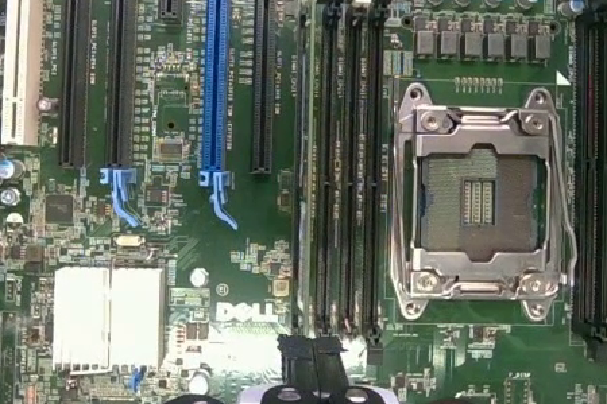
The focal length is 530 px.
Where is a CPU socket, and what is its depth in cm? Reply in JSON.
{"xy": [482, 230], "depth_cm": 23.1}
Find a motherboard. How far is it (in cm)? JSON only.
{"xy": [356, 104], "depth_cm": 23.3}
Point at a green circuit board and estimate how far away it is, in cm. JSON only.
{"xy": [479, 352], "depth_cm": 23.3}
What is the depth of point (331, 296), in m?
0.23
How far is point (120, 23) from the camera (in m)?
0.23
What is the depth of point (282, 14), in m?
0.23
